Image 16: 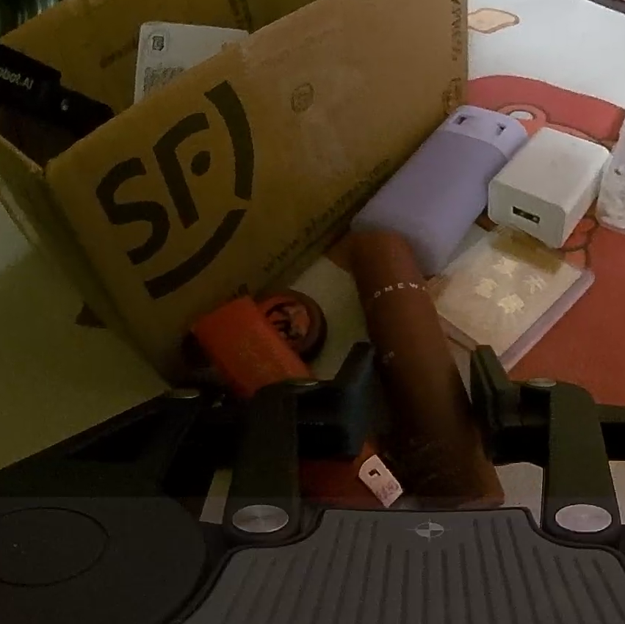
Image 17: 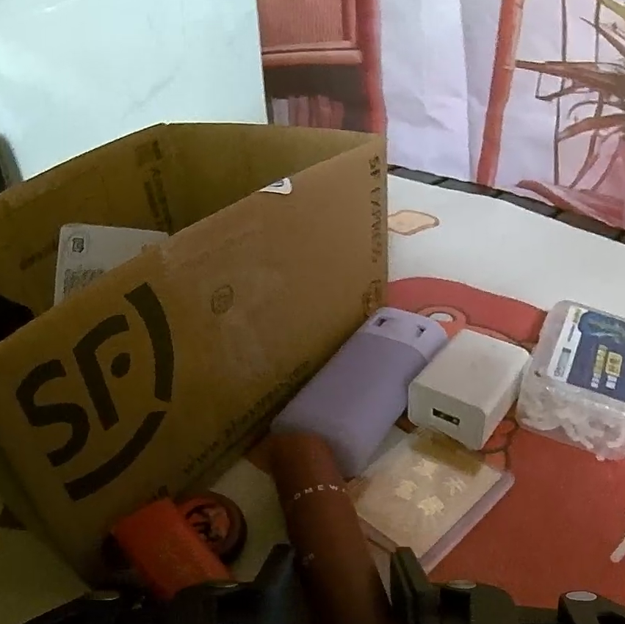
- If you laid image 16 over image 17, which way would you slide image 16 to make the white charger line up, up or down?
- down
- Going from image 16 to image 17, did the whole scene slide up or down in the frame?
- down
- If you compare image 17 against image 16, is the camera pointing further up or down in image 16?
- down
